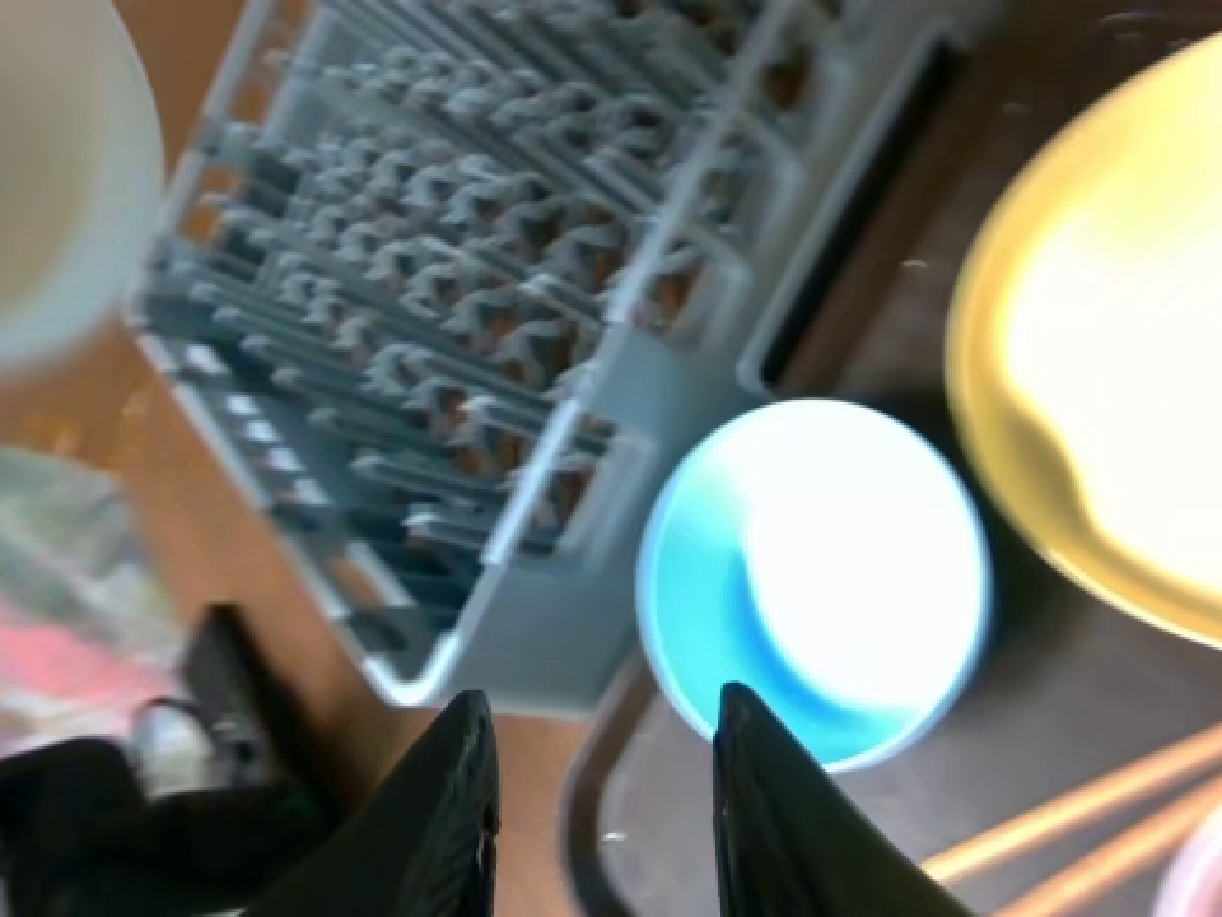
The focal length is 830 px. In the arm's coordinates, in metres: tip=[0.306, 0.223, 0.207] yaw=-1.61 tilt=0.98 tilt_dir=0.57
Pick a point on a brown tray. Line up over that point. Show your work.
Brown tray: pixel (1095, 689)
Spot straight below the gripper: (1051, 741)
Offset right in the image: about 0.014 m
Offset up in the image: about 0.015 m
Image right, in the arm's axes = (cos(yaw), sin(yaw)) = (cos(-1.61), sin(-1.61)) = (-0.039, -0.999)
Image up, in the arm's axes = (-sin(yaw), cos(yaw)) = (0.999, -0.039)
Move = offset right * image right + offset up * image up = 0.014 * (-0.039, -0.999) + 0.015 * (0.999, -0.039) = (0.014, -0.015) m
Goal = tip + move = (0.306, 0.223) + (0.014, -0.015) = (0.320, 0.208) m
Distance to move = sqrt(0.014^2 + (-0.015)^2) = 0.021 m
Already lined up (within 0.02 m)? 0.021 >= 0.02, so no
